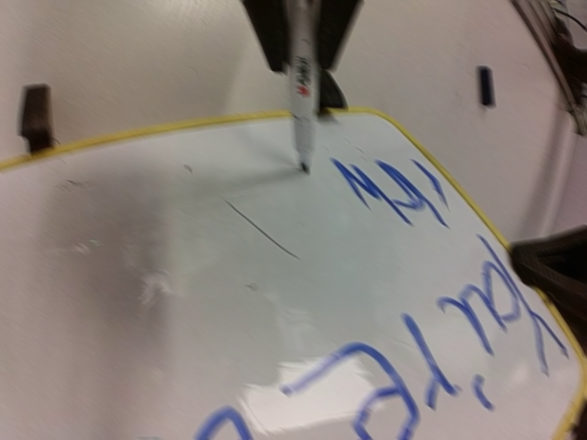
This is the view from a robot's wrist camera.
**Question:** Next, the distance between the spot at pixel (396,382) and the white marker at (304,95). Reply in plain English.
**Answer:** In the real scene, the spot at pixel (396,382) and the white marker at (304,95) are separated by 100 millimetres, point to point.

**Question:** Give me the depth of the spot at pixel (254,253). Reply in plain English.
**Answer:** From the lens, the spot at pixel (254,253) is about 109 millimetres away.

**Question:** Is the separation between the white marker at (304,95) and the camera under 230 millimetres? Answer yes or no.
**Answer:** Yes.

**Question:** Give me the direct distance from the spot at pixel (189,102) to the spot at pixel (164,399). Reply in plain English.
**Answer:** The vector from the spot at pixel (189,102) to the spot at pixel (164,399) has a length of 147 millimetres.

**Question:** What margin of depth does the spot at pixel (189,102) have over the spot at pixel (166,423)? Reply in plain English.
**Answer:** The spot at pixel (189,102) is more remote from the camera than the spot at pixel (166,423) by 92 millimetres.

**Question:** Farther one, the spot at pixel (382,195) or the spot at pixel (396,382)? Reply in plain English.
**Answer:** Between the spot at pixel (382,195) and the spot at pixel (396,382), the one lying at greater depth is the spot at pixel (382,195).

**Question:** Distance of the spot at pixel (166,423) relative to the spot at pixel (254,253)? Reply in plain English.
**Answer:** The segment joining the spot at pixel (254,253) and the spot at pixel (166,423) has a length of 63 millimetres.

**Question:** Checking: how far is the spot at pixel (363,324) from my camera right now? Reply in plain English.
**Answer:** The camera sees the spot at pixel (363,324) at a depth of 102 millimetres.

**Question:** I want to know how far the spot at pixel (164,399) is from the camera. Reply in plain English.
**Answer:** The depth of the spot at pixel (164,399) is 73 millimetres.

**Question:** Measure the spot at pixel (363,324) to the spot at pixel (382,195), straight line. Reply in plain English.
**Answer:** The direct distance between the spot at pixel (363,324) and the spot at pixel (382,195) works out to 64 millimetres.

